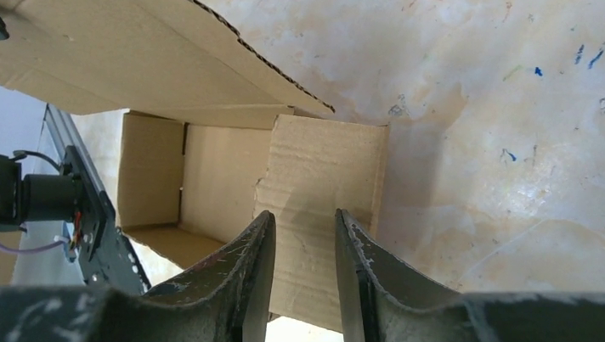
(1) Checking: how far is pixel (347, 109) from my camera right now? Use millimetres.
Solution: Its depth is about 204 millimeters.
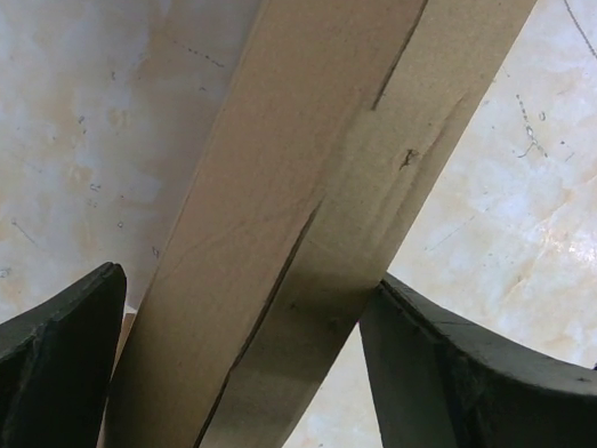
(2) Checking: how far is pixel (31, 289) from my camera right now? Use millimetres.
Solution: Its depth is about 206 millimeters.
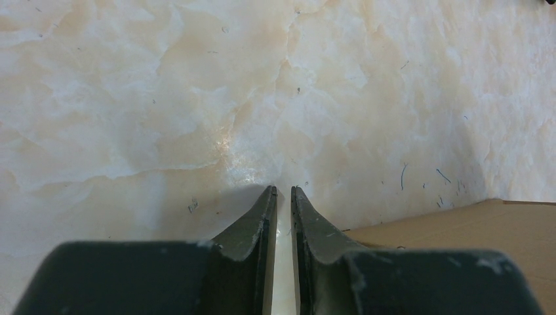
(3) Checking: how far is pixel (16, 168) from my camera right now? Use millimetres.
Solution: Its depth is about 101 millimeters.
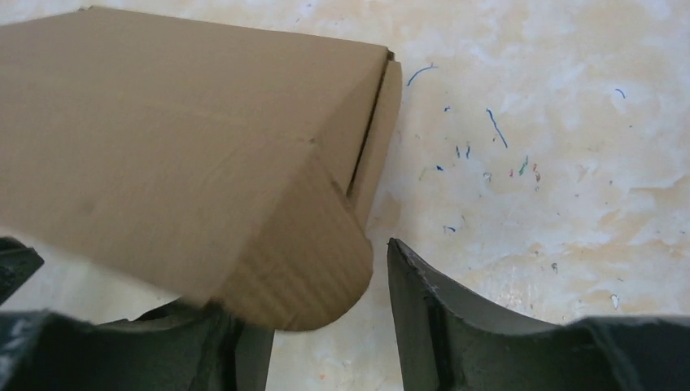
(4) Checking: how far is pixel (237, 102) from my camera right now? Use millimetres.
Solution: Its depth is about 108 millimeters.
